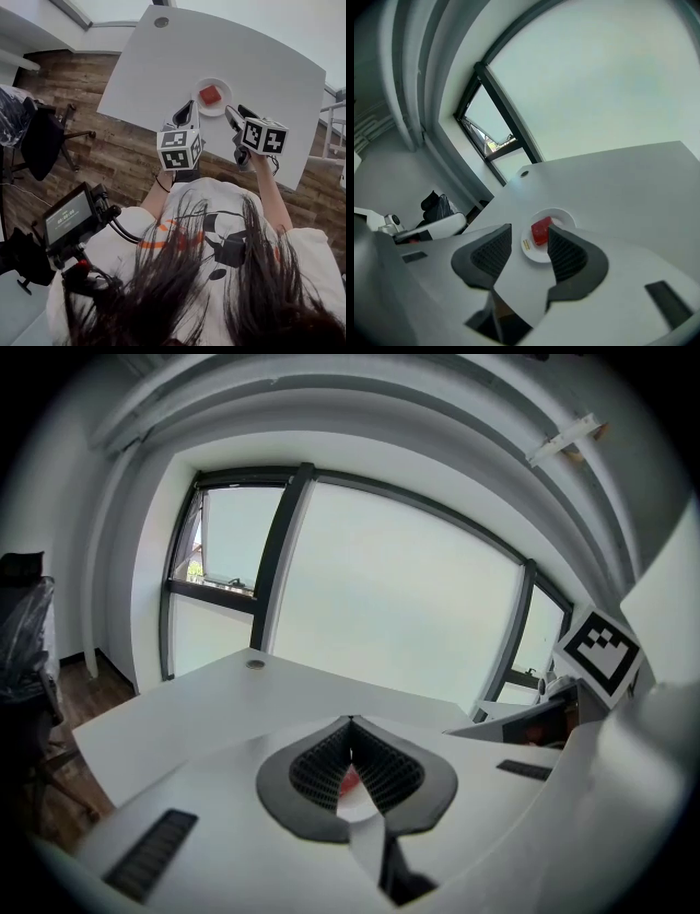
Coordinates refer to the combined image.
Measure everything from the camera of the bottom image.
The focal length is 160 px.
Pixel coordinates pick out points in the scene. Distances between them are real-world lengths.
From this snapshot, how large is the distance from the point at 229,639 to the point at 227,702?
0.817m

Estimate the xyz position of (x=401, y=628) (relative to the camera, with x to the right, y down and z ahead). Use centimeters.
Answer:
(29.7, -3.4, 92.1)

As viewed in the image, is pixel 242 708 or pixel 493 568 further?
pixel 493 568

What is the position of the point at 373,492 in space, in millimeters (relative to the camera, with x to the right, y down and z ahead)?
(135, -827, 776)

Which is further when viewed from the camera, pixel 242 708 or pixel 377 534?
pixel 377 534

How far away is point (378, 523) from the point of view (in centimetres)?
81.3

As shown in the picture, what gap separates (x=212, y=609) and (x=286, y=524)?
0.709m

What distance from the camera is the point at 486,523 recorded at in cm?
73.2

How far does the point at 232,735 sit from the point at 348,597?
784 millimetres

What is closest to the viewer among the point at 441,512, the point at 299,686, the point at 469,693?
the point at 299,686

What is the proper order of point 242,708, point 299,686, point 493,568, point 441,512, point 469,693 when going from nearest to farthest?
1. point 242,708
2. point 299,686
3. point 441,512
4. point 493,568
5. point 469,693

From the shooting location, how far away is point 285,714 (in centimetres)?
32.2

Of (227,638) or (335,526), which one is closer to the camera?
(335,526)

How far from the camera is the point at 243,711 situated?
287mm

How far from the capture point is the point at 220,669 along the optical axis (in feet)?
1.275

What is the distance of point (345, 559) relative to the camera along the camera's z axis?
846mm

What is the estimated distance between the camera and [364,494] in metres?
0.781

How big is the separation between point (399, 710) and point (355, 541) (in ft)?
2.734

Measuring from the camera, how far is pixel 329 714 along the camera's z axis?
369 mm

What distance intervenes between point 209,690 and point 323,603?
0.684m

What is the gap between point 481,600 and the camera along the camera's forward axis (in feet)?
2.963

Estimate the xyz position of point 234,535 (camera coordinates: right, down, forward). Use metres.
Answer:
(-0.804, -0.690, 0.910)

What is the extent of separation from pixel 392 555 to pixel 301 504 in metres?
0.577
